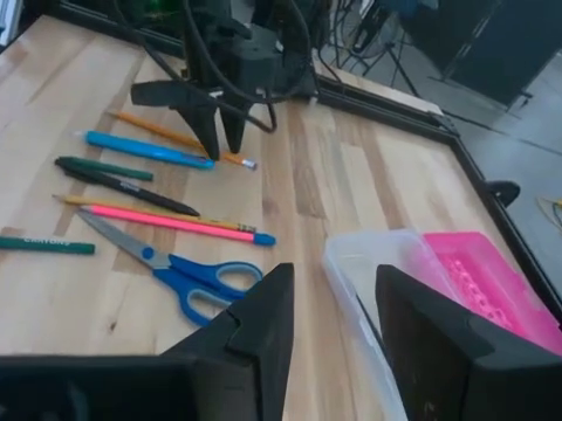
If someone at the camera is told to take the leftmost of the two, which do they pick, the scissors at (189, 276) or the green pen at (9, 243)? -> the green pen
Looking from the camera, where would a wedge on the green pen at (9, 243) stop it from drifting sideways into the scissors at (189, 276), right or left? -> right
